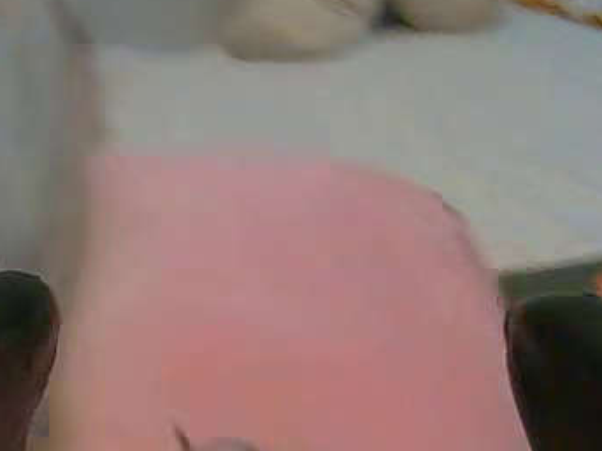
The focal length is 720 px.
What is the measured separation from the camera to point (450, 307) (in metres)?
0.335

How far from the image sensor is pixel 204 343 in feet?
0.918

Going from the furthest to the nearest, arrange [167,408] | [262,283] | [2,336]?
[262,283] → [167,408] → [2,336]

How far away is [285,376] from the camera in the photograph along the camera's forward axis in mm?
270

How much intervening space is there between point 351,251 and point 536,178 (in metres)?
0.432

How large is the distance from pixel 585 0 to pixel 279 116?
0.655 m

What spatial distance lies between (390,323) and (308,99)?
673 mm

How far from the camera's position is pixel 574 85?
0.937 meters

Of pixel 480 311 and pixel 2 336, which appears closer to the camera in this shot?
pixel 2 336

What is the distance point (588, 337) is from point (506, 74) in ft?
3.087

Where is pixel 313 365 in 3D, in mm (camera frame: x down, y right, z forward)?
(54, 4, 277)

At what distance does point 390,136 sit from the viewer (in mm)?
844

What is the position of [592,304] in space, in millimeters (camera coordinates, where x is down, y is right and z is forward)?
(10, 37, 96)

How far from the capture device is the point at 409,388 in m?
0.278

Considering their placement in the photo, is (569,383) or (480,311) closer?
(569,383)

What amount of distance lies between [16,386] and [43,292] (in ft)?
0.053

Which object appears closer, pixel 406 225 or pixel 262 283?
pixel 262 283

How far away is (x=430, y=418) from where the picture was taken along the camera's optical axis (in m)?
0.267

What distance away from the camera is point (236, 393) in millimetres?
259

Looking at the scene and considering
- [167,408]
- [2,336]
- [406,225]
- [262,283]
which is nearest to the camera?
[2,336]

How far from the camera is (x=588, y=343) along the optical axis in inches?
3.45

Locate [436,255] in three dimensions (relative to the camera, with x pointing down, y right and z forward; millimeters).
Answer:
(16, 68, 377)

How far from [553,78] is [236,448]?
0.841 m
